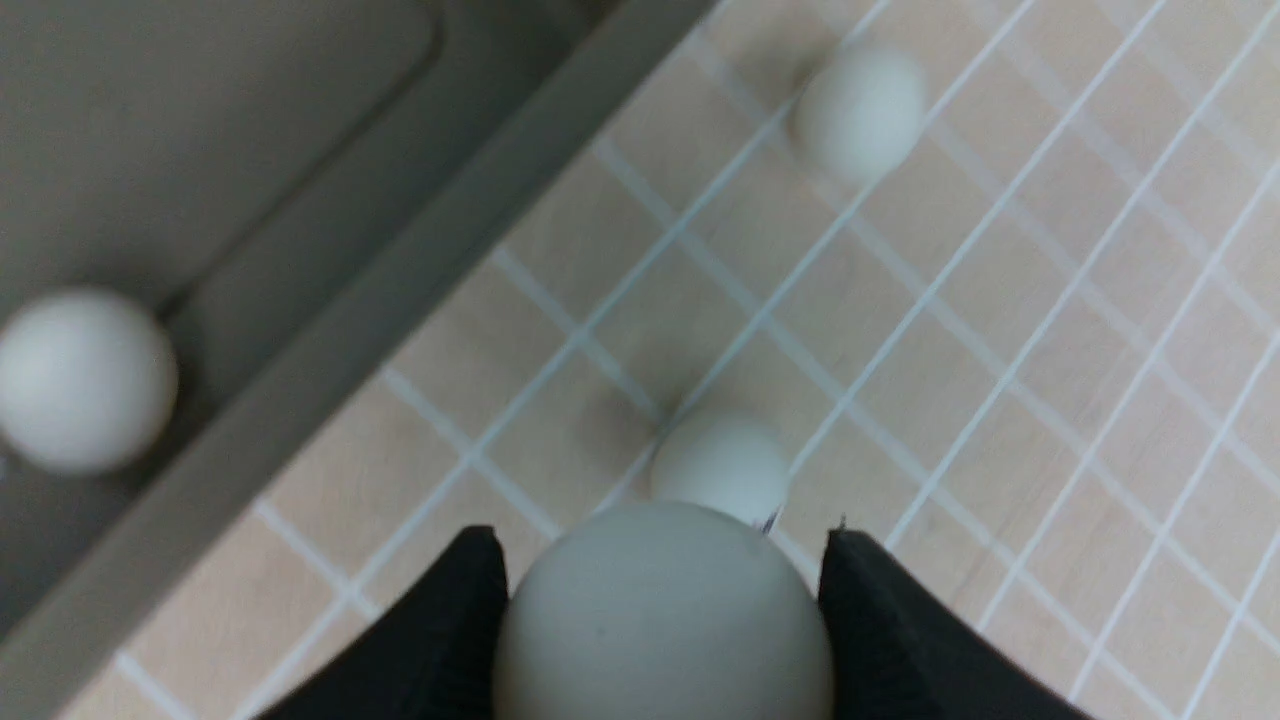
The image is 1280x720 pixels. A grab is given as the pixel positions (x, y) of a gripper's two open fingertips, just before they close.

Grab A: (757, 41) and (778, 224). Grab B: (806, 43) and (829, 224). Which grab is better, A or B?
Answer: B

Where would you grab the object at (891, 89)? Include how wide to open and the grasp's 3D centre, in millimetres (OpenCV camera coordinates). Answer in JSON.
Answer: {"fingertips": [[780, 65], [901, 202]], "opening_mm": 61, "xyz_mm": [66, -80, 304]}

